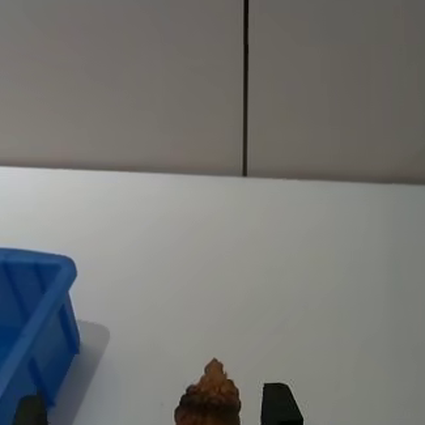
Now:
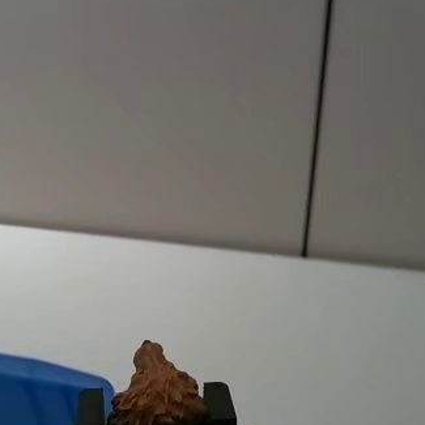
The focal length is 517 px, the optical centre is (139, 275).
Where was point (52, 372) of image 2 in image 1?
[26, 256]
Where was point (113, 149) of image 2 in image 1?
[74, 90]
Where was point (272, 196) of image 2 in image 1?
[213, 124]
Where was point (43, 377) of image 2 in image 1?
[19, 259]
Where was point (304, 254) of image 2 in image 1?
[244, 173]
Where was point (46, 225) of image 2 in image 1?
[19, 165]
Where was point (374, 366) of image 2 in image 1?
[293, 254]
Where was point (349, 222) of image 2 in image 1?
[278, 143]
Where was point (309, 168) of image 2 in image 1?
[241, 96]
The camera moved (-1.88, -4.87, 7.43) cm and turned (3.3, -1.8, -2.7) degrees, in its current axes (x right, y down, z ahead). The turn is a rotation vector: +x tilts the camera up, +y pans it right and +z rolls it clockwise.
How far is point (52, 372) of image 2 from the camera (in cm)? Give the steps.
In image 1: (26, 256)
Lens distortion: small
Without the rotation = (26, 256) rotated by (-3.3, 1.8, 2.7) degrees = (43, 281)
Parallax in y = 281 − 372 = -91 px
Pixels from centre = 281 − 275 = 6 px
Depth = (focal length × move down − pixels from centre × move ahead) ÷ parallax = (517 × (-4.87) − 6 × 7.43) ÷ (-91) = (-2517.79 − 44.58) ÷ (-91) = -2562.37 ÷ (-91) = 28.2 cm
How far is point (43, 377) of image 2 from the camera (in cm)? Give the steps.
In image 1: (19, 259)
Lens distortion: small
Without the rotation = (19, 259) rotated by (-3.3, 1.8, 2.7) degrees = (36, 284)
Parallax in y = 284 − 377 = -93 px
Pixels from centre = 284 − 275 = 9 px
Depth = (focal length × move down − pixels from centre × move ahead) ÷ parallax = (517 × (-4.87) − 9 × 7.43) ÷ (-93) = (-2517.79 − 66.87) ÷ (-93) = -2584.66 ÷ (-93) = 27.8 cm
